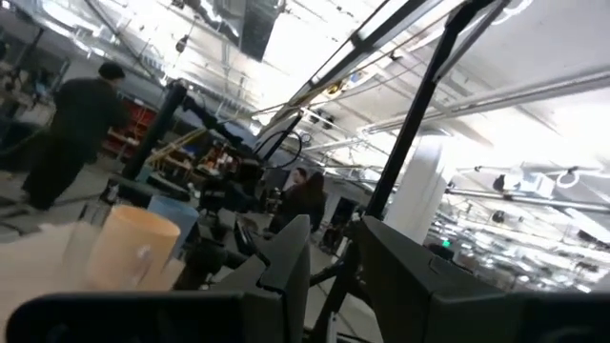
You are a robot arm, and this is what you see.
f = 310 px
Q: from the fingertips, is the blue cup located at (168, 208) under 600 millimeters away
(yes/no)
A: yes
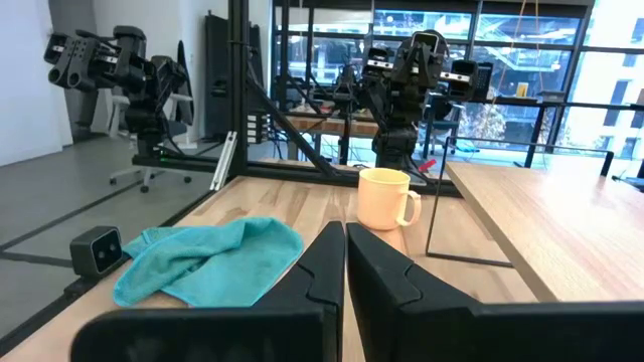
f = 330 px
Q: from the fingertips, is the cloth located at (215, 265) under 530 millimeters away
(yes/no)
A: yes
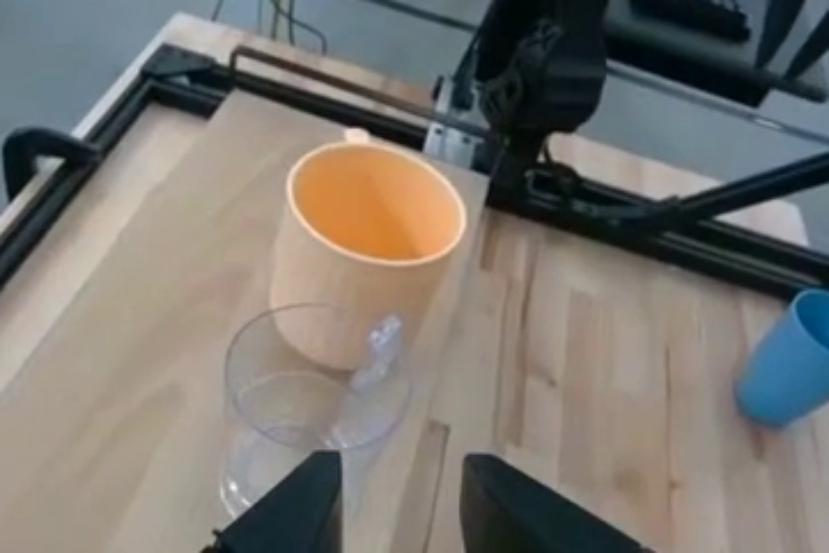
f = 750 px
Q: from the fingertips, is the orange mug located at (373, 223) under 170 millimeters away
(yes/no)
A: no
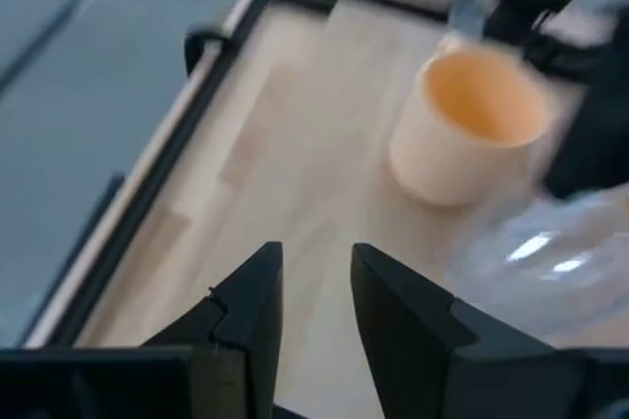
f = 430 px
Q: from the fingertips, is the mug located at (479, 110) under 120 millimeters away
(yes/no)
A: no
